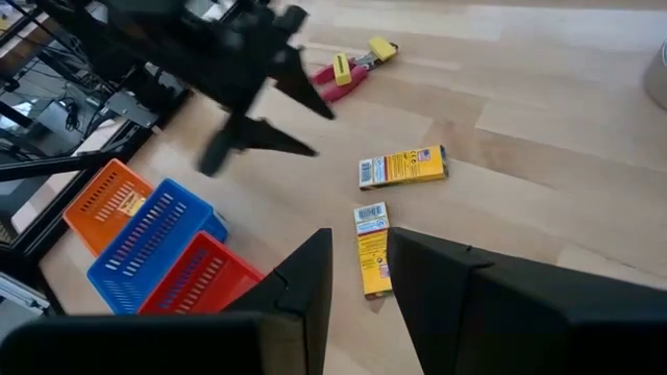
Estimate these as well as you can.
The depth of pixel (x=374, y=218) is 36.8 centimetres.
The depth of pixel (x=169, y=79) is 64.2 centimetres.
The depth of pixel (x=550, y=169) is 33.3 centimetres.
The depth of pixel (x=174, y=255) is 45.2 centimetres.
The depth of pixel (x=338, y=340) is 32.3 centimetres.
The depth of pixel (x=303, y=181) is 43.9 centimetres.
